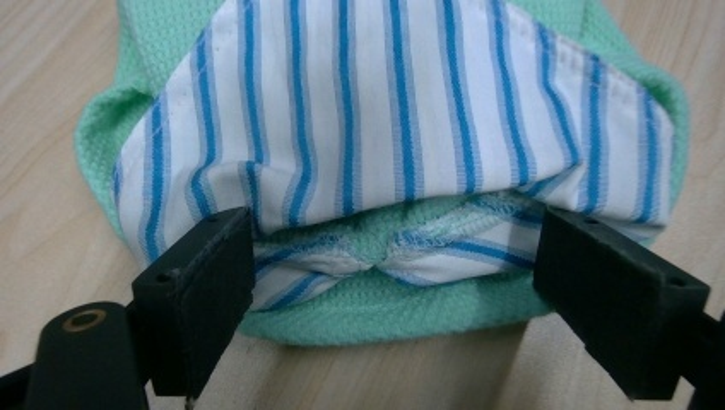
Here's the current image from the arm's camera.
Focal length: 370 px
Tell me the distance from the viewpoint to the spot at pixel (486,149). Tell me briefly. Looks like 87 mm.
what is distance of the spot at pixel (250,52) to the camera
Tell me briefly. The spot at pixel (250,52) sits about 97 mm away.
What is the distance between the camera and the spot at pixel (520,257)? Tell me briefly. It's 92 mm away.
